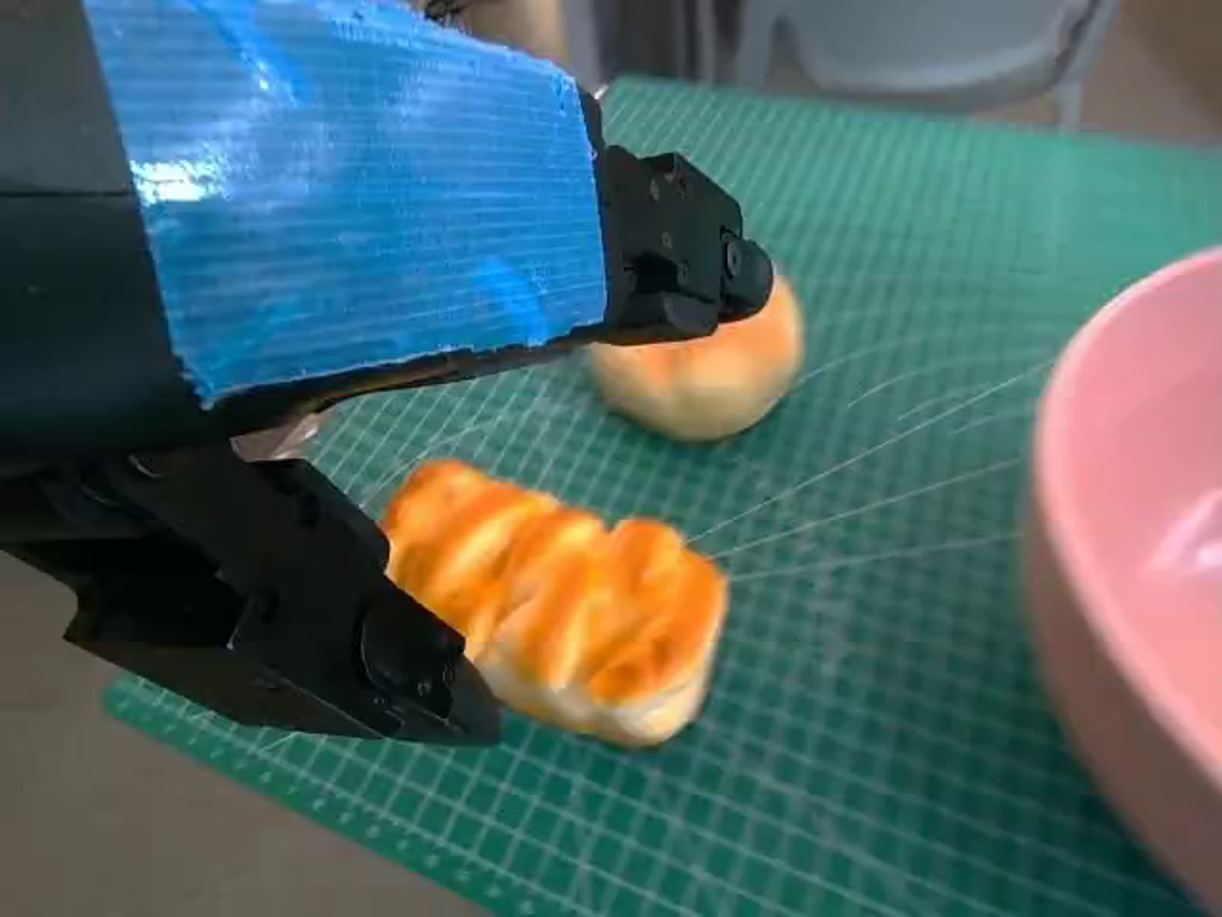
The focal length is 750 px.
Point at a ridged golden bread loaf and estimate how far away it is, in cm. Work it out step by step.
Location: (554, 616)
Endpoints: (512, 709), (574, 506)
Size in pixels = √((574 - 512)² + (709 - 506)²) = 212 px
Actual size ≈ 5.7 cm
Depth = focal length · actual size / size in pixels = 750 · 5.7 / 212 = 20.2 cm
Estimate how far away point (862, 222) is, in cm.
35.8
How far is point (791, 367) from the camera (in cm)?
26.8
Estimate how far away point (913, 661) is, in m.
0.224
